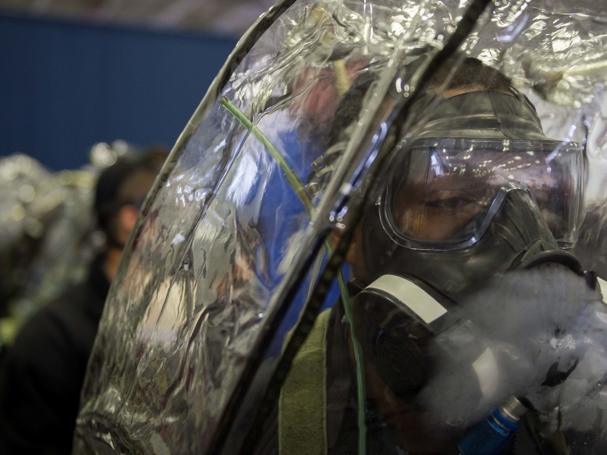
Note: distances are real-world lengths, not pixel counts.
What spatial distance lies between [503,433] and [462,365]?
8cm

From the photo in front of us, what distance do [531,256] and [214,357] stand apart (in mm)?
321

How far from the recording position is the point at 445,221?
70 centimetres

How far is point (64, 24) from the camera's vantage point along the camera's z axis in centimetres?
604

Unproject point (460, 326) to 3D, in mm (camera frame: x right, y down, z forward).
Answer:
(150, 95, 677)

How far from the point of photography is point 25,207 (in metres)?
4.33

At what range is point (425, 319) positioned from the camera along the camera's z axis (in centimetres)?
67

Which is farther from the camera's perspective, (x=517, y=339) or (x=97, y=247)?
(x=97, y=247)

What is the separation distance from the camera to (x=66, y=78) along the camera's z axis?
611cm

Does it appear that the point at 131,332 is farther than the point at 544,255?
Yes

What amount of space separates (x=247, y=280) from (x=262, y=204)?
0.27ft

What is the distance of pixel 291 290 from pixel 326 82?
239 mm

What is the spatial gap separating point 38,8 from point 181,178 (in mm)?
10315

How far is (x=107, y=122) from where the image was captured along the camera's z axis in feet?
20.5

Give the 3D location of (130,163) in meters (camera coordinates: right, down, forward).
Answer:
(-0.55, -0.20, 2.25)

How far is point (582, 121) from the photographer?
780 mm

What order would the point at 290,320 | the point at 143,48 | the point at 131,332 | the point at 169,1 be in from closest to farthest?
1. the point at 290,320
2. the point at 131,332
3. the point at 143,48
4. the point at 169,1

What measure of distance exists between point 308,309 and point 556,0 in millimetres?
425

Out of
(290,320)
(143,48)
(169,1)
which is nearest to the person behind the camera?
(290,320)

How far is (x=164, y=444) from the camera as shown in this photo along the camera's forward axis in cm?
72

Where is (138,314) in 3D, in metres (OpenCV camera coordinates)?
(-0.20, 0.10, 0.85)

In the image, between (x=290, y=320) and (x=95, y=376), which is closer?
(x=290, y=320)

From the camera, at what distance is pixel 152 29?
245 inches
